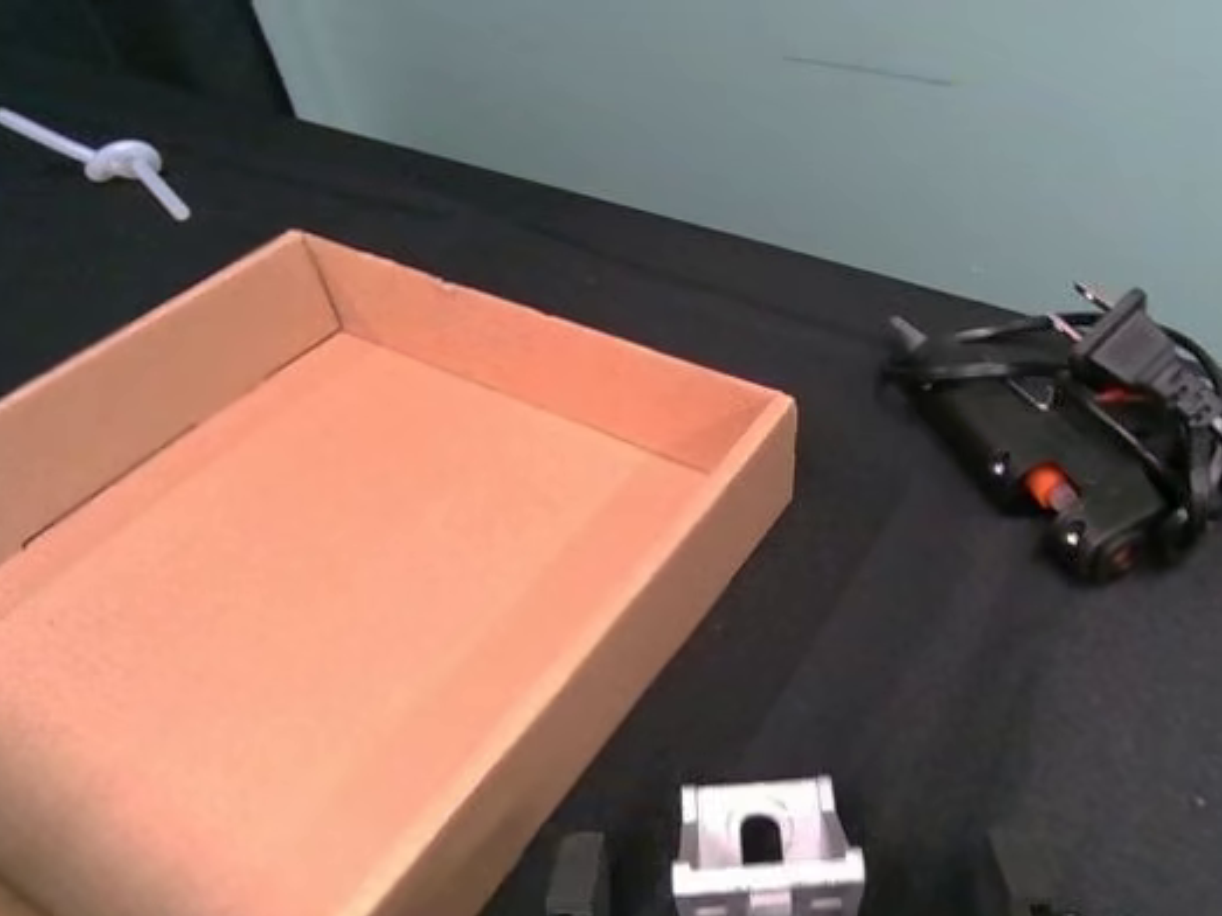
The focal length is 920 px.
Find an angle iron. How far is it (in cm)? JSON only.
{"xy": [772, 872], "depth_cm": 16.7}
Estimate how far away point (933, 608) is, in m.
0.26
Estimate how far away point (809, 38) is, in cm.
61.4
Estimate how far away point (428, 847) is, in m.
0.17
